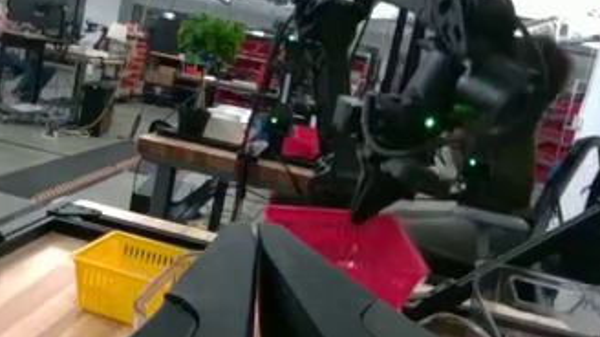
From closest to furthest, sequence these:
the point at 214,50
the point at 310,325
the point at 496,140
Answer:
the point at 310,325, the point at 496,140, the point at 214,50

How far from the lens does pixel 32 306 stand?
57.7 cm

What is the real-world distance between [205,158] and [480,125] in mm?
1317

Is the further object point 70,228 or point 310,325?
point 70,228

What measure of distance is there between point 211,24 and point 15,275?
57.70 inches

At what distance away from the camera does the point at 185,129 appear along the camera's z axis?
2.10 m

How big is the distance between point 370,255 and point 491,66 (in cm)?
26.3

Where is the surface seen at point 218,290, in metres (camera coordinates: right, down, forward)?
(-0.011, 0.016, 0.077)

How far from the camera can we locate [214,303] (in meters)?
0.07

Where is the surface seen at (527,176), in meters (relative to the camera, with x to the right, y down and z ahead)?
(0.225, 0.007, 0.638)

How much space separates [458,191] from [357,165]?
15.9 centimetres

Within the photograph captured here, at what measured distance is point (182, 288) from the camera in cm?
7.6

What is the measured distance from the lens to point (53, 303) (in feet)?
1.95

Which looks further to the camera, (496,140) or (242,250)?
(496,140)

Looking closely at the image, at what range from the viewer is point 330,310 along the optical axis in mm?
74

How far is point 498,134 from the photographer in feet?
2.07

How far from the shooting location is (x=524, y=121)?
2.057 ft

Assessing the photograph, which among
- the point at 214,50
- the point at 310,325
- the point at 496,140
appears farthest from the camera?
the point at 214,50

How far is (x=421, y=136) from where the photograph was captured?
65.5cm

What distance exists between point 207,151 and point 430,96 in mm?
1304

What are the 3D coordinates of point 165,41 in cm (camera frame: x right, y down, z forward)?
(-132.2, -124.6, 565.0)

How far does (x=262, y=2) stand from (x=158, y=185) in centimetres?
396.5
